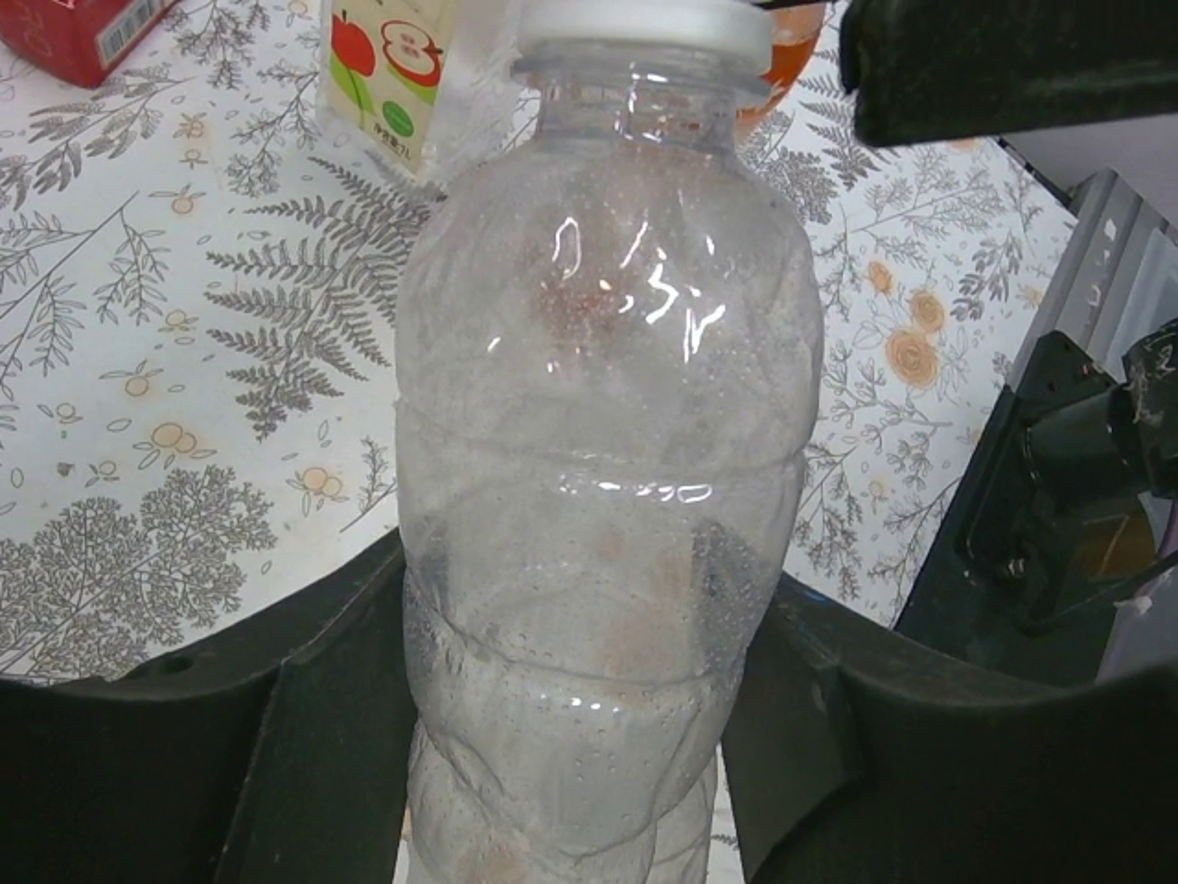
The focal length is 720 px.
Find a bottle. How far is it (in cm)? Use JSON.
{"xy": [612, 312], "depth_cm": 7.6}
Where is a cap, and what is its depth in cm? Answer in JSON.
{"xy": [733, 28], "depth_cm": 7.6}
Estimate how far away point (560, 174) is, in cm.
8.0
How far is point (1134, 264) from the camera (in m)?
0.56
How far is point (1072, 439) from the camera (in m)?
0.41
